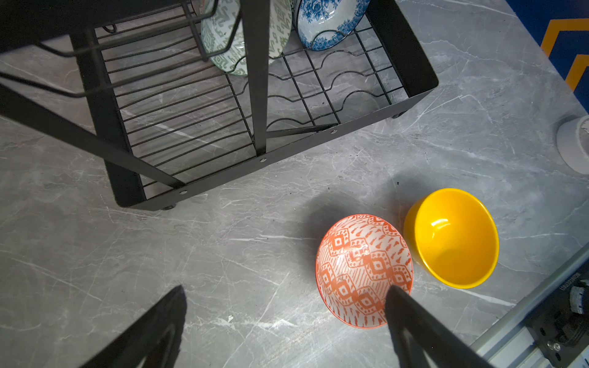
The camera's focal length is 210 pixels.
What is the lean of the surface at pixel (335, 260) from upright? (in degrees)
75
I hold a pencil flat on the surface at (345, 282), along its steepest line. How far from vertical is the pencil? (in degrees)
70
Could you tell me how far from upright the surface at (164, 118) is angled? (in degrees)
89
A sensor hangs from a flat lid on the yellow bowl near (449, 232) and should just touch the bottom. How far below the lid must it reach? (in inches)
2
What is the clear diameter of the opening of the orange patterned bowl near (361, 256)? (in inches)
4
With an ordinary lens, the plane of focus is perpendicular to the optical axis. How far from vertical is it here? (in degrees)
77
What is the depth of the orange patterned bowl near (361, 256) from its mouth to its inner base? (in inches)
2
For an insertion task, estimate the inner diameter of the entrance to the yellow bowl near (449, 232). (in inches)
4
